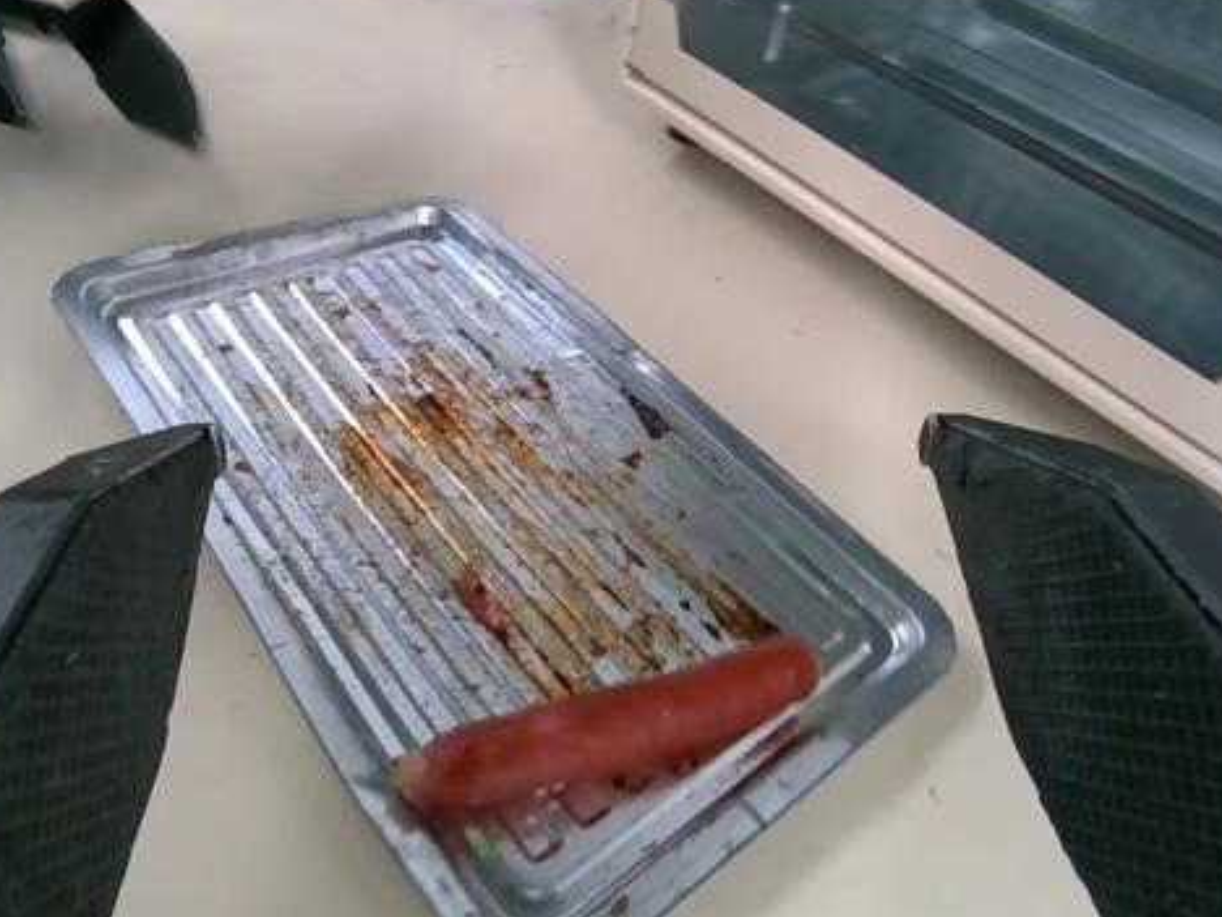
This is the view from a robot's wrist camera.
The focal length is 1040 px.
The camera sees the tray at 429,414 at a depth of 31 centimeters.
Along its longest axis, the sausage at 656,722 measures 10 centimeters.
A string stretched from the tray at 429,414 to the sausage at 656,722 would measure 13 centimeters.
